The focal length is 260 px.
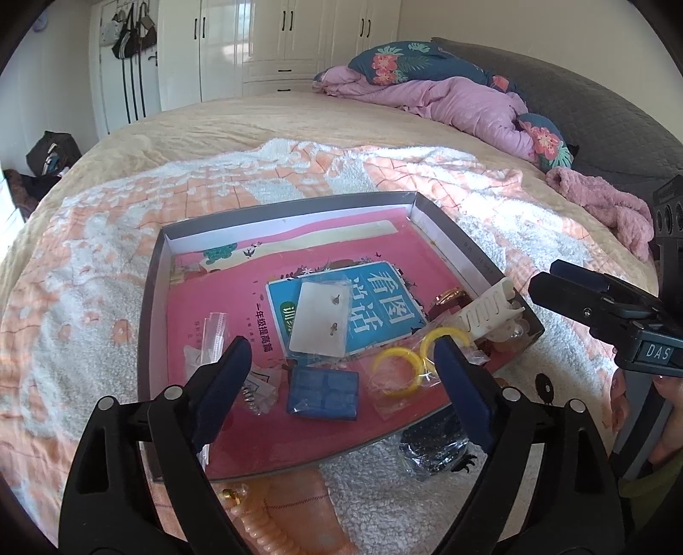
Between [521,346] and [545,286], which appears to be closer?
[545,286]

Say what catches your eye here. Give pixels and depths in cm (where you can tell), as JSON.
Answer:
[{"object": "crinkled clear bag", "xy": [410, 363]}, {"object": "fluffy orange-and-white blanket", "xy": [77, 299]}, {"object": "flat blue plastic compartment case", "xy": [323, 394], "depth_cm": 14.4}, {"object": "coiled peach plastic cord", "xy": [265, 530]}, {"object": "shallow grey cardboard box lid", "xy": [154, 325], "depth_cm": 16.1}, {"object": "glossy pink book cover", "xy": [205, 308], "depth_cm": 20.1}]

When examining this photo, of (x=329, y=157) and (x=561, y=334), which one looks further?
(x=329, y=157)

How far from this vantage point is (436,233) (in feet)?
0.978

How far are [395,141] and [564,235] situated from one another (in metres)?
0.467

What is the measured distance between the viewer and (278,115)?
769mm

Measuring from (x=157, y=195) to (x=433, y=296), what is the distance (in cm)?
41.8

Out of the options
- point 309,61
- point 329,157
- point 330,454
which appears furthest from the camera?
point 309,61

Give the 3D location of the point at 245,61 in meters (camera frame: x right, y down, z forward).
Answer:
(-0.868, -1.909, 1.688)

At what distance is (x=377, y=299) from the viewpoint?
8.99 inches

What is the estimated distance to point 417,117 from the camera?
100.6 centimetres

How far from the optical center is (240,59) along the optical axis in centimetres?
165.3

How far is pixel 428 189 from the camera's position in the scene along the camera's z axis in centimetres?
38.0

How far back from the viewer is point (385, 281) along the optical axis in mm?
243

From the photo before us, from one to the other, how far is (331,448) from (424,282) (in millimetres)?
175

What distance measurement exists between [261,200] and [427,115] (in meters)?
1.068

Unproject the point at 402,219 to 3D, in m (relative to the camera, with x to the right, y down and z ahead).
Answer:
(0.078, -0.067, 0.325)

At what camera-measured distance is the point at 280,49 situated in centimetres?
172.3
